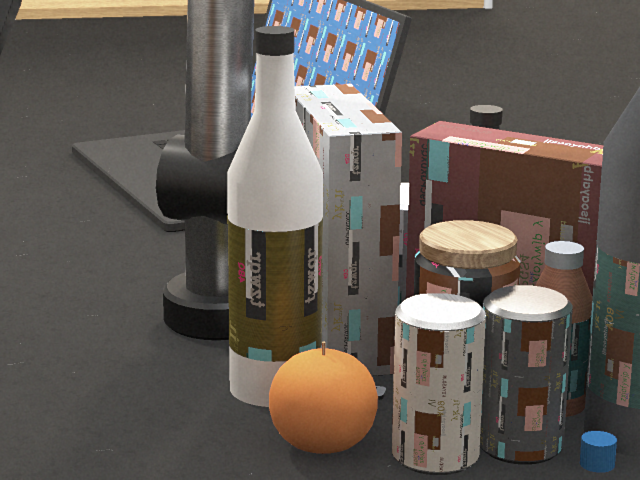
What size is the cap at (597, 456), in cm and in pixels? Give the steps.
Physical span ≈ 3.1 cm
Opposite edges: (596, 471), (599, 431)
Span in the image = √((599 − 596)² + (471 − 431)²) = 40 px
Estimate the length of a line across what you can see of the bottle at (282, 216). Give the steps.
Physical span ≈ 7.4 cm
Opposite edges: (228, 216), (322, 216)
Span in the image = 322 − 228 = 94 px
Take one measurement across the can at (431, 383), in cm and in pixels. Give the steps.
Physical span ≈ 6.4 cm
Opposite edges: (394, 382), (482, 385)
Span in the image = √((482 − 394)² + (385 − 382)²) = 88 px
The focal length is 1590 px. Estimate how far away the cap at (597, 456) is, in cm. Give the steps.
Distance from the camera = focal length × physical span / span in the image = 1590 × 3.1 / 40 = 123.2 cm
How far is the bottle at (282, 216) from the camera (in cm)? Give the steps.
Distance from the camera = focal length × physical span / span in the image = 1590 × 7.4 / 94 = 125.2 cm
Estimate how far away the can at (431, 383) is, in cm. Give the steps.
Distance from the camera = focal length × physical span / span in the image = 1590 × 6.4 / 88 = 115.6 cm
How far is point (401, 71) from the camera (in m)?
2.396
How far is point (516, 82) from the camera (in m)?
2.336
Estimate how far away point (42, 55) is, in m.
2.479
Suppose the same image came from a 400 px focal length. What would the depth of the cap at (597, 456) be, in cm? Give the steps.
Distance from the camera = focal length × physical span / span in the image = 400 × 3.1 / 40 = 31.0 cm
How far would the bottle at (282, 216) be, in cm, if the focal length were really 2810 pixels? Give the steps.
Distance from the camera = focal length × physical span / span in the image = 2810 × 7.4 / 94 = 221.2 cm
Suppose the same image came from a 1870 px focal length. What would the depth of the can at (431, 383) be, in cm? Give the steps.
Distance from the camera = focal length × physical span / span in the image = 1870 × 6.4 / 88 = 136.0 cm
